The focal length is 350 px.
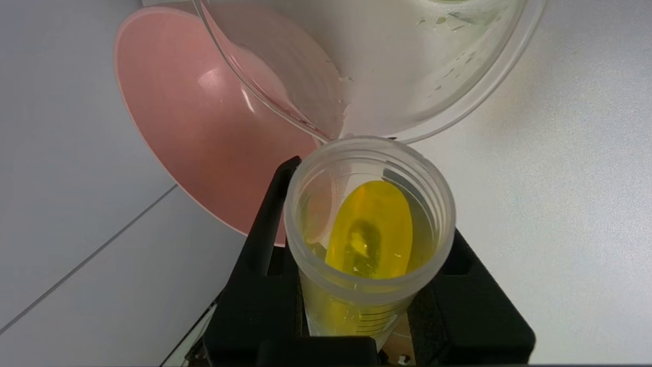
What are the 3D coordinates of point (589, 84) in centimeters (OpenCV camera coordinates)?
(11.4, -4.3, 15.0)

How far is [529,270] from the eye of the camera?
23.6cm

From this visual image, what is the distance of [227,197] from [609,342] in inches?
11.25

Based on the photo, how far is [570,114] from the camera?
0.161 meters

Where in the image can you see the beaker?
(406, 72)

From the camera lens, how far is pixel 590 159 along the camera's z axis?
170 mm

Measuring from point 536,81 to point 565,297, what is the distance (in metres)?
0.159

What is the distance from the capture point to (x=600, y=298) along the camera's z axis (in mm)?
220

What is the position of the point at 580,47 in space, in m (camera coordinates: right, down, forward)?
(0.105, -0.056, 0.144)

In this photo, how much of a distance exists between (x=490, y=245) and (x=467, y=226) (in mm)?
21

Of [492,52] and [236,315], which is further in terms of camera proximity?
[492,52]

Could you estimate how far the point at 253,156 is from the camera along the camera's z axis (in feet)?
0.860

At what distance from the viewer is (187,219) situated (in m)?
0.444

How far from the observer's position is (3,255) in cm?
24.5

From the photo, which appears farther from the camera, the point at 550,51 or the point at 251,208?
the point at 251,208

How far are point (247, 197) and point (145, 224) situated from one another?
18.9cm

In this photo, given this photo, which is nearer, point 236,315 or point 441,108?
point 236,315

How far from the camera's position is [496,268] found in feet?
0.828
